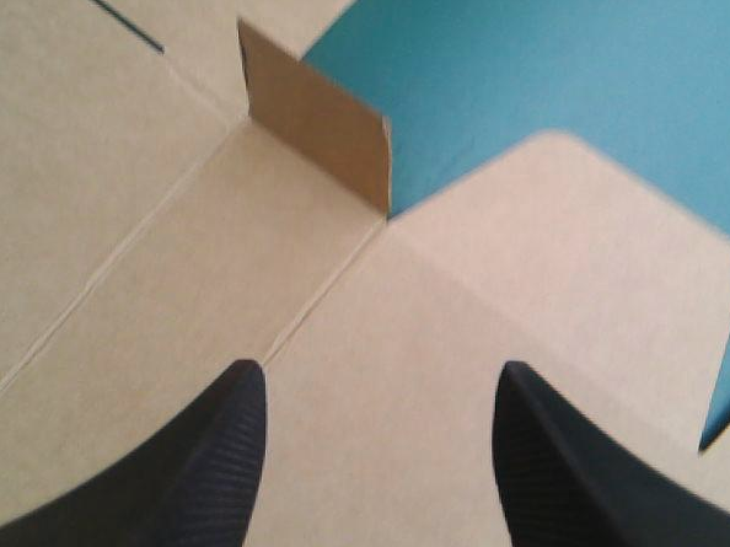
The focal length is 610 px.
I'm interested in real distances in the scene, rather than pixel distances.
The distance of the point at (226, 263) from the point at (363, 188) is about 80 mm.
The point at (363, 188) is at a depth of 307 mm.
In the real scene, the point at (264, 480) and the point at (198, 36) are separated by 239 mm, point to point.
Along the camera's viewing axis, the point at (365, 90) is 327 mm out.
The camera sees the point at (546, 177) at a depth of 312 mm.
